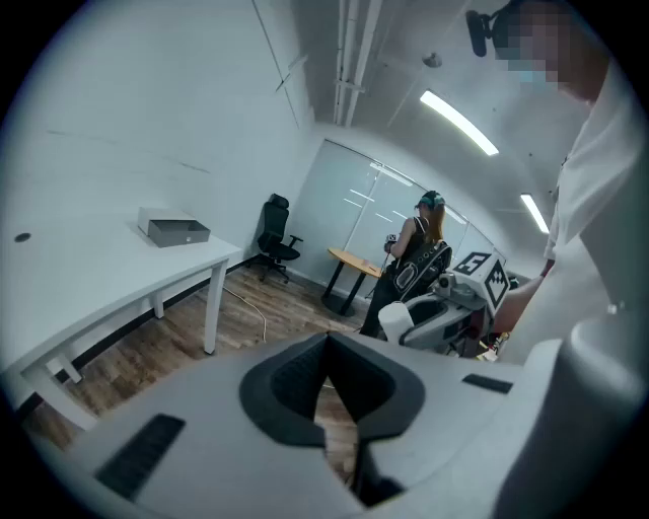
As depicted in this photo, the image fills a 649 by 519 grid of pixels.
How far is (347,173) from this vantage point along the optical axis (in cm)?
247.6

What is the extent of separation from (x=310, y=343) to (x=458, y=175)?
3.941 meters

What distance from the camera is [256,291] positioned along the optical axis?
171.9 cm

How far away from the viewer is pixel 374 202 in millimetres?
2575

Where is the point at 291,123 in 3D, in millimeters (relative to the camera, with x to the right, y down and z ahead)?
(-435, -1755, 1549)

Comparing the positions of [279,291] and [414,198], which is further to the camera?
[414,198]

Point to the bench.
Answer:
[112, 294]

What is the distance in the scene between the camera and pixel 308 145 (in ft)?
7.737

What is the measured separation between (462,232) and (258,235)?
3.938m

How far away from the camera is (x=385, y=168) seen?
7.964ft

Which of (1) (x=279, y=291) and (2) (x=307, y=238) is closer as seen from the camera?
(1) (x=279, y=291)

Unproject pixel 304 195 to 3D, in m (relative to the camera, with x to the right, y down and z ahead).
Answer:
(-0.369, -1.151, 2.583)

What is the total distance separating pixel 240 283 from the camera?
171.7 cm

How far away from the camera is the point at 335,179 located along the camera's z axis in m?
2.511

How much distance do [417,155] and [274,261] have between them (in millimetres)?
3255

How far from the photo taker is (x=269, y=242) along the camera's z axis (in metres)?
2.055

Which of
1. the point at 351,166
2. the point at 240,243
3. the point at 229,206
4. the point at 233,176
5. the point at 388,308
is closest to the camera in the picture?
the point at 388,308

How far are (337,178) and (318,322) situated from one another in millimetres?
2327
